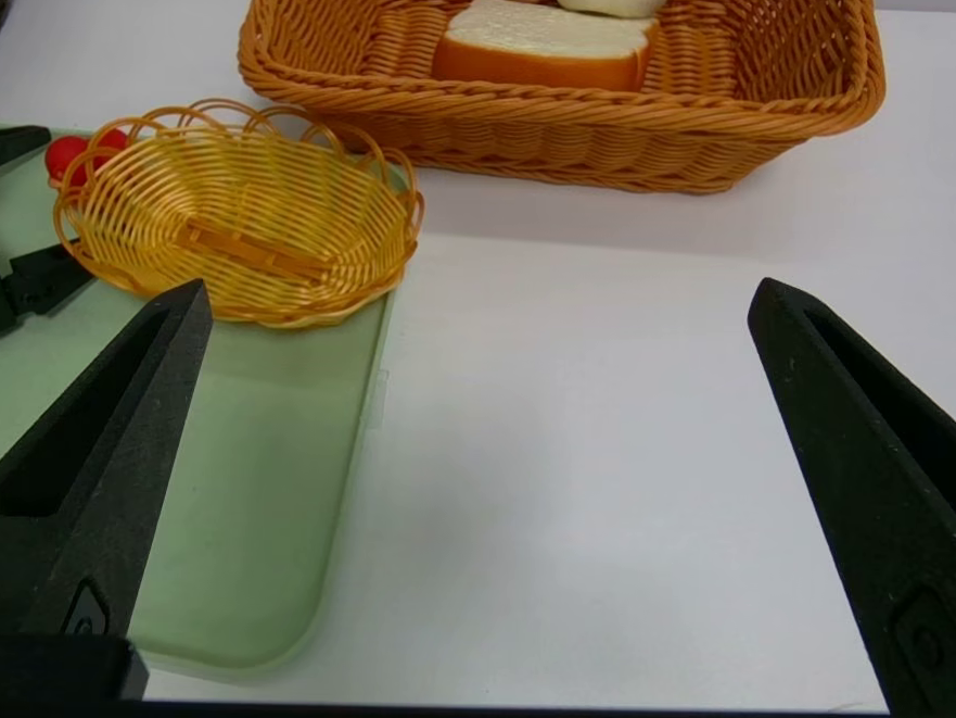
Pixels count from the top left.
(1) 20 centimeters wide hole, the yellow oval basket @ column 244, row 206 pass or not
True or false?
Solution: true
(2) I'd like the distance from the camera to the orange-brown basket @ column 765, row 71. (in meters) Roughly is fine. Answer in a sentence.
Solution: In camera coordinates, the orange-brown basket @ column 765, row 71 has a depth of 0.38 meters.
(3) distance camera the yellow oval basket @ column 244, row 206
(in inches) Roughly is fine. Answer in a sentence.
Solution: Looking through the camera, the yellow oval basket @ column 244, row 206 is about 15 inches away.
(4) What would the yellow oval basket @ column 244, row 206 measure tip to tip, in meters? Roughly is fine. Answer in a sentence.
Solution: End to end, the yellow oval basket @ column 244, row 206 spans about 0.18 meters.
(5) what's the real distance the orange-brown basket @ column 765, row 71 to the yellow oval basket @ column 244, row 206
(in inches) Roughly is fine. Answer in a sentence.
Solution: The segment joining the orange-brown basket @ column 765, row 71 and the yellow oval basket @ column 244, row 206 has a length of 12 inches.
